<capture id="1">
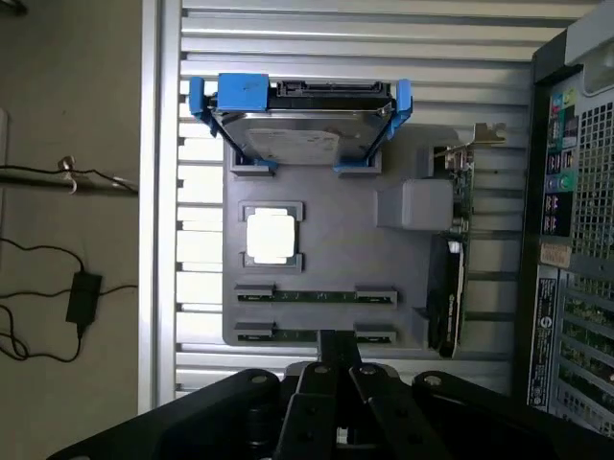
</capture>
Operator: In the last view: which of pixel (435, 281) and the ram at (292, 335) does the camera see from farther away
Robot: the ram at (292, 335)
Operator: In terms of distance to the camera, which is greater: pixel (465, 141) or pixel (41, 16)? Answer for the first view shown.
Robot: pixel (41, 16)
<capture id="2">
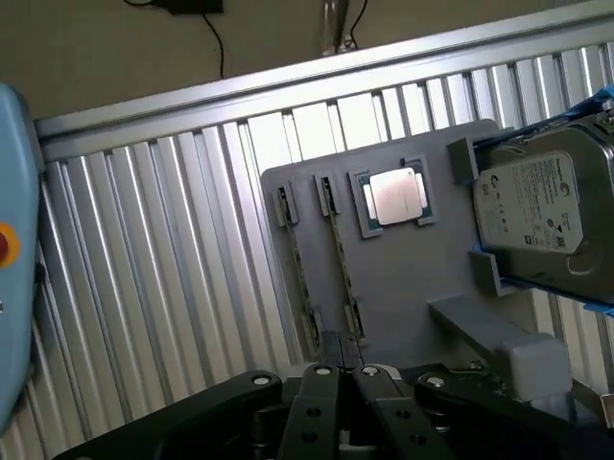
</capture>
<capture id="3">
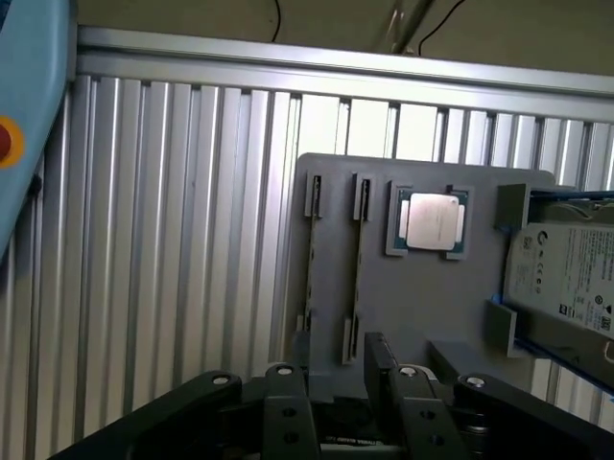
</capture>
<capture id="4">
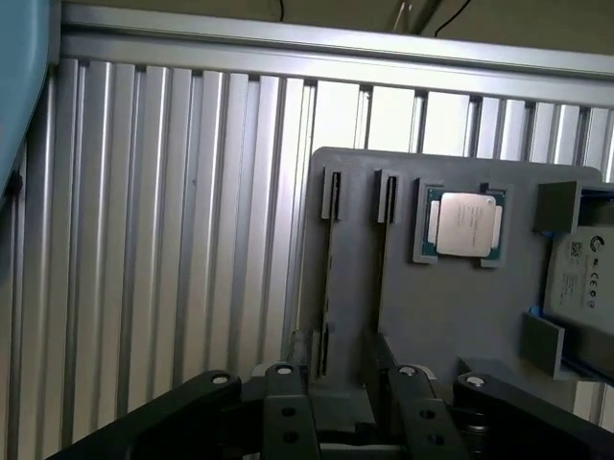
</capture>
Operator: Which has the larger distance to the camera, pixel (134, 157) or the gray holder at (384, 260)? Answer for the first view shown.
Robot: pixel (134, 157)
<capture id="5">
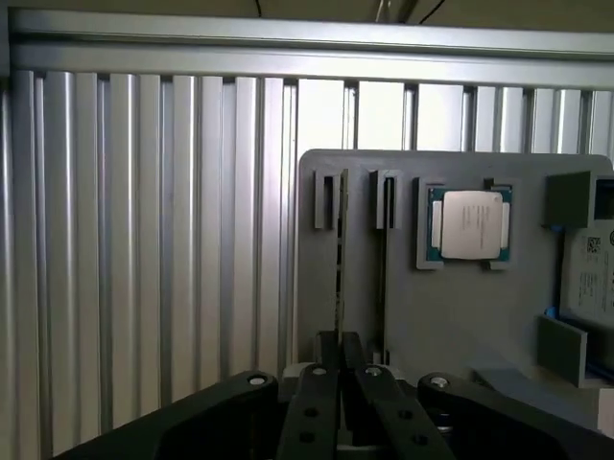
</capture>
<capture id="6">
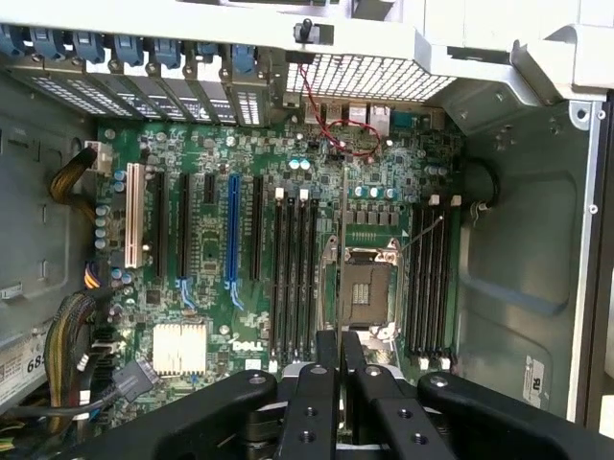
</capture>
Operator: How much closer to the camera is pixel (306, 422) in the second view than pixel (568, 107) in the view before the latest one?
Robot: 172 mm
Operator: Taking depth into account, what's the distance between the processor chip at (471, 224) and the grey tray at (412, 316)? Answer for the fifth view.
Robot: approx. 70 mm
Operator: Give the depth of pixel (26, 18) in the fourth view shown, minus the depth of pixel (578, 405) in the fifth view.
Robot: -38 mm
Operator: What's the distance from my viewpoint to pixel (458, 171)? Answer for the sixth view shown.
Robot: approx. 349 mm
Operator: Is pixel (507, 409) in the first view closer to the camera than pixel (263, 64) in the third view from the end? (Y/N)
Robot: Y
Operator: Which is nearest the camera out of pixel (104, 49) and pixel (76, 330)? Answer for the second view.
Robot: pixel (76, 330)
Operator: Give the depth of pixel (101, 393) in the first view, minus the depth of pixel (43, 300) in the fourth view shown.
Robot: 961 mm
